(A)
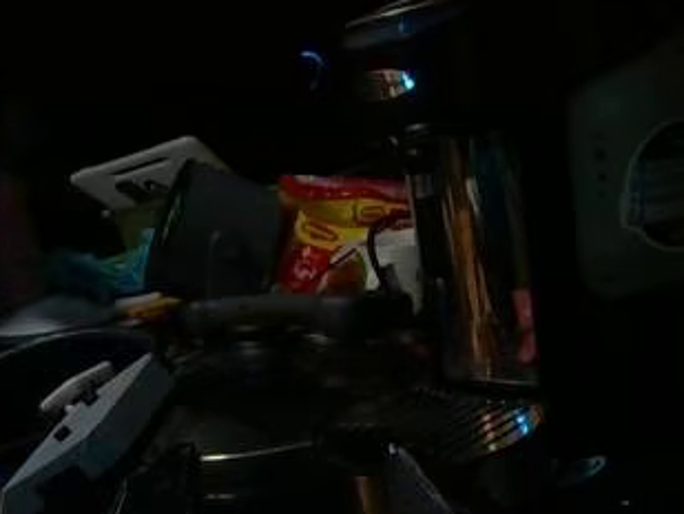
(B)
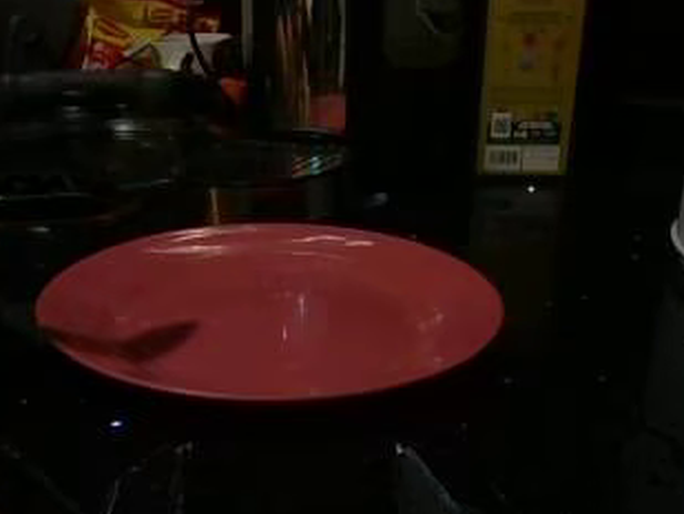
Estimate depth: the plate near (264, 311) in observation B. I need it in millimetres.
About 445 mm.
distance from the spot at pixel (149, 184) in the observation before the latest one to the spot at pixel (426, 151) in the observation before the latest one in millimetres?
It's about 714 mm.
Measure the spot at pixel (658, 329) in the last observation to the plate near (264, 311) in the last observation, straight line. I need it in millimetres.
Somewhere around 184 mm.
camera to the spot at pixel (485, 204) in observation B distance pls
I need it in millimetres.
Its depth is about 628 mm.
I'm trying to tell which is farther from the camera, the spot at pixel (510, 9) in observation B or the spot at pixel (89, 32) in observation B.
The spot at pixel (89, 32) in observation B, by depth.
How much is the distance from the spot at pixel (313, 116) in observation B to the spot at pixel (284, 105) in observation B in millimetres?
24 mm
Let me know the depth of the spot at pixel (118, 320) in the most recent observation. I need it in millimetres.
Its depth is about 425 mm.
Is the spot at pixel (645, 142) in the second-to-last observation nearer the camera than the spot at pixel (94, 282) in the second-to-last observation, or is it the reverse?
That's the spot at pixel (645, 142) in the second-to-last observation.
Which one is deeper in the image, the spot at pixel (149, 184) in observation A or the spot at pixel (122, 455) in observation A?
I'd go with the spot at pixel (149, 184) in observation A.
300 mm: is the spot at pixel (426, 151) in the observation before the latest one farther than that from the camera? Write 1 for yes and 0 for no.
1
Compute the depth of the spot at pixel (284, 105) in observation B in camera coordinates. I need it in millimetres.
Depth: 644 mm.
